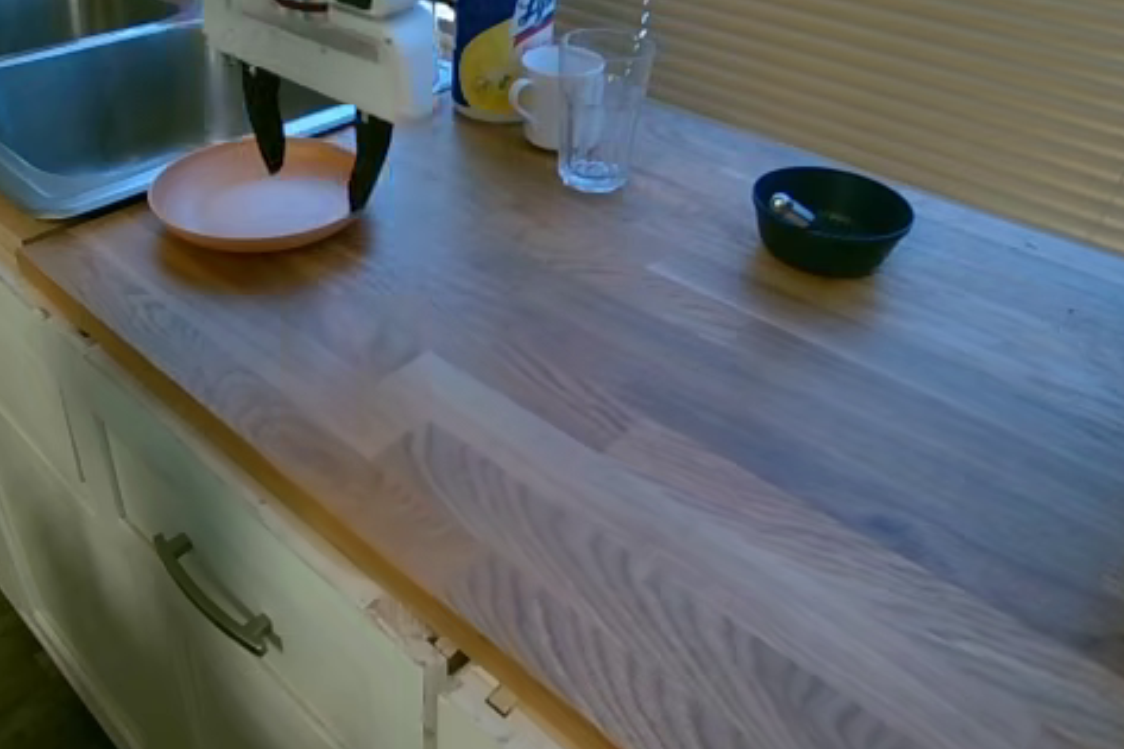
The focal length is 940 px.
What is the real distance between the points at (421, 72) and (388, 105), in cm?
3.5
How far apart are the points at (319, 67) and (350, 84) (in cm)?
2.8
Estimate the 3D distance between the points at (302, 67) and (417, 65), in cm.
10.0
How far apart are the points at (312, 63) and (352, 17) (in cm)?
6.6
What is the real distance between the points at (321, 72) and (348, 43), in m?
0.034
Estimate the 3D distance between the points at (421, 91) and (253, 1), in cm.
14.8
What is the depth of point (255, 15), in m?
0.673
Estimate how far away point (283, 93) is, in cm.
73.0
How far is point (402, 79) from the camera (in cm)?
61.4
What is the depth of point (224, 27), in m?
0.697
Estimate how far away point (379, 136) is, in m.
0.680
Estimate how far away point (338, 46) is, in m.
0.639
